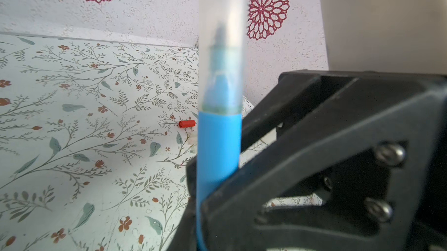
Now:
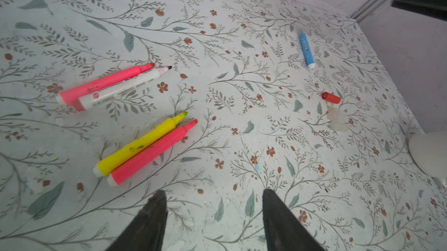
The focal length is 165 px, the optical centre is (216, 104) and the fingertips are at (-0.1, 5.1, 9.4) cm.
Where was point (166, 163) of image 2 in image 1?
out of view
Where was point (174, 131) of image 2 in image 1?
out of view
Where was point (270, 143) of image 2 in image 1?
[123, 214]
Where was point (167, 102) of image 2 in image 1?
out of view
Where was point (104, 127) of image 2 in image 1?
out of view
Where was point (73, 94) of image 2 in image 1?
out of view
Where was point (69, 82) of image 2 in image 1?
out of view
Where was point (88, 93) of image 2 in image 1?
out of view
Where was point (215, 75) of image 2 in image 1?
[11, 171]
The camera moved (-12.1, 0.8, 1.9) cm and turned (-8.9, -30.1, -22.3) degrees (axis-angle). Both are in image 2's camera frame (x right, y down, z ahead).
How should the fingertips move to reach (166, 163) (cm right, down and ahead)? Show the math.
In image 1: out of view, so can't triangulate
Depth ~ 21.3 cm
Right of the camera ~ -6.4 cm
Down from the camera ~ 7.2 cm
Offset = (right, down, depth) - fingertips = (-6.4, 7.2, 21.3) - (-0.1, 5.1, 9.4) = (-6.3, 2.1, 11.9) cm
Between the fingers? no
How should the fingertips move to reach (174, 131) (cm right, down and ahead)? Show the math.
In image 1: out of view, so can't triangulate
Depth ~ 22.1 cm
Right of the camera ~ -5.6 cm
Down from the camera ~ 3.4 cm
Offset = (right, down, depth) - fingertips = (-5.6, 3.4, 22.1) - (-0.1, 5.1, 9.4) = (-5.5, -1.7, 12.7) cm
Between the fingers? no
